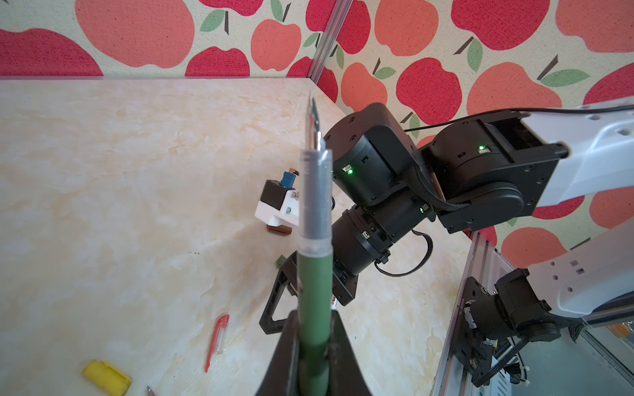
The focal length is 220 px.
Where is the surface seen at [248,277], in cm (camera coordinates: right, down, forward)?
(-8.8, 10.8, 30.4)

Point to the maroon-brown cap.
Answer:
(279, 230)

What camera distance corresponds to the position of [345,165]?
16.1 cm

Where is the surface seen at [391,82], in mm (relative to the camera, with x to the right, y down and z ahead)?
(243, -325, 691)

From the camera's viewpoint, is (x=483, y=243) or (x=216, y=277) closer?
(x=216, y=277)

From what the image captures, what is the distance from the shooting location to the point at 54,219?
9.89 inches

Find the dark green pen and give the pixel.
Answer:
(315,274)

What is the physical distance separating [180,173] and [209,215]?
8.4 cm

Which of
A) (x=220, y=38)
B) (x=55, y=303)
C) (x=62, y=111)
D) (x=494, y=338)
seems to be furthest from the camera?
(x=220, y=38)

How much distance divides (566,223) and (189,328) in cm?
81.5

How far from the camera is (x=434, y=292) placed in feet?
1.45

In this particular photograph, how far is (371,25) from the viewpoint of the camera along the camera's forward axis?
677 mm

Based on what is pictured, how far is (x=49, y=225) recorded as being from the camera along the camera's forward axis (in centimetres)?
24.7

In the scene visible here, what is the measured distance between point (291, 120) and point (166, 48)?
0.30 metres

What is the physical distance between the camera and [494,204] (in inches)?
5.92

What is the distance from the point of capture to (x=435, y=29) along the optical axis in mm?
581

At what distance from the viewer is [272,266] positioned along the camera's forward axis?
0.33m

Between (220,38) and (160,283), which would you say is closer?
(160,283)

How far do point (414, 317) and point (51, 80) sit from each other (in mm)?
703
